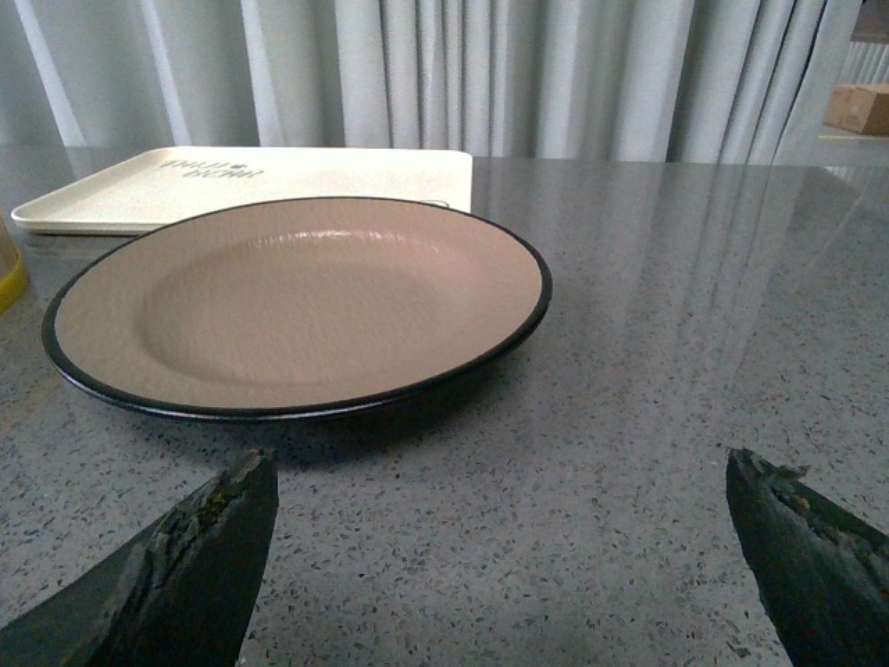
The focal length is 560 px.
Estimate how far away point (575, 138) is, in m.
0.684
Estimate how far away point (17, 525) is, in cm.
19.0
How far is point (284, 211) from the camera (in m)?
0.345
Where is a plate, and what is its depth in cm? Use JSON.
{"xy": [299, 300], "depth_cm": 30.5}
